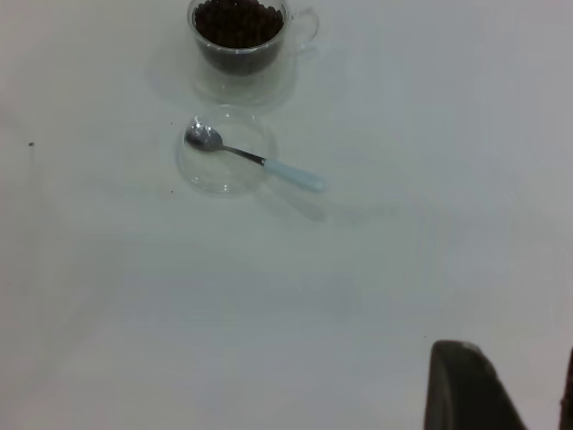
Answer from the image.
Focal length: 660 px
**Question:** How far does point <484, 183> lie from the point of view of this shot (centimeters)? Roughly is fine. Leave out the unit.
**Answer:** 57

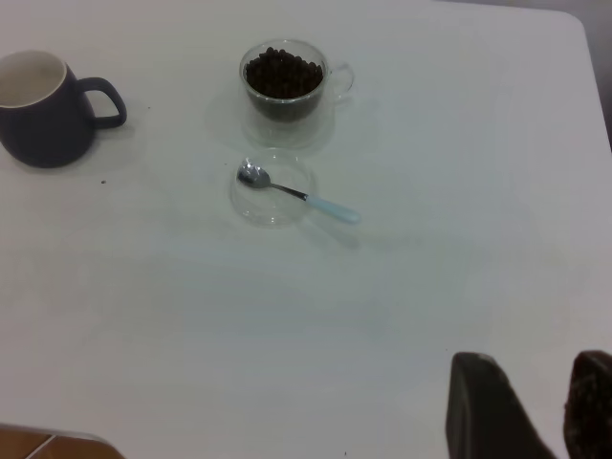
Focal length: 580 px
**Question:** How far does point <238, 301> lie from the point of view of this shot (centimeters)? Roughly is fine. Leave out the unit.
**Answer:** 51

